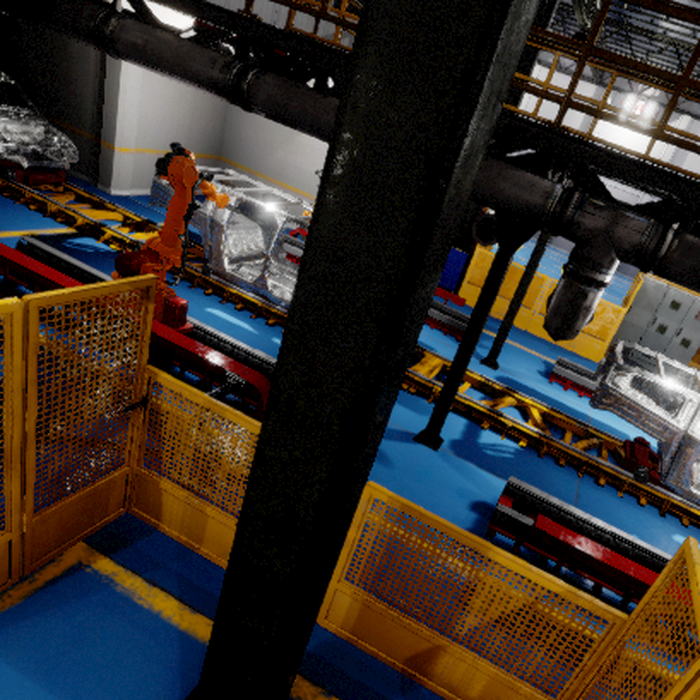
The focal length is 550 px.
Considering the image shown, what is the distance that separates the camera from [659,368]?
7.56 meters

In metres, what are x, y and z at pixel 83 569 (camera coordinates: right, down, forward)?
(-2.06, 1.75, 4.47)

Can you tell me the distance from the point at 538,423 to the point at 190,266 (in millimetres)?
6711

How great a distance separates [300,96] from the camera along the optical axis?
6.57 metres

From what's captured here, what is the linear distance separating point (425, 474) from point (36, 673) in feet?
14.3

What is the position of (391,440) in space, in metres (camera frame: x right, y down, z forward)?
(0.60, 1.26, 7.34)

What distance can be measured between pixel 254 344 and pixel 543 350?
7.40 meters

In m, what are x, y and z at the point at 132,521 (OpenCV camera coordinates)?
(-1.88, 1.55, 5.03)

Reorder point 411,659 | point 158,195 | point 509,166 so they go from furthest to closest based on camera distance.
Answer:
1. point 158,195
2. point 509,166
3. point 411,659

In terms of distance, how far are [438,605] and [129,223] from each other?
10353mm

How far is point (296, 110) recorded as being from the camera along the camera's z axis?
6.60 meters

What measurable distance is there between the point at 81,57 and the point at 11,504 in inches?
489

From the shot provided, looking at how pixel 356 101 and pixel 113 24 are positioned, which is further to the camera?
pixel 113 24

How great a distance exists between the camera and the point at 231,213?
948 centimetres

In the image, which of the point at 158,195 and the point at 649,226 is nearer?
the point at 649,226

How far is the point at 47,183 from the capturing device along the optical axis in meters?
12.6

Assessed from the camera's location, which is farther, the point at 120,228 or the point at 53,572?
the point at 120,228

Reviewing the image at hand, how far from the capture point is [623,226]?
5.31 meters

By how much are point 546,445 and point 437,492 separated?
250 cm

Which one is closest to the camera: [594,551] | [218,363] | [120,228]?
[594,551]

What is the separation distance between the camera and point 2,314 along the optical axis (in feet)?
10.8

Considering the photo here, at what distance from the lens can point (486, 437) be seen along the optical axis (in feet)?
26.7

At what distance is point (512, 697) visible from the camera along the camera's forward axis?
380cm
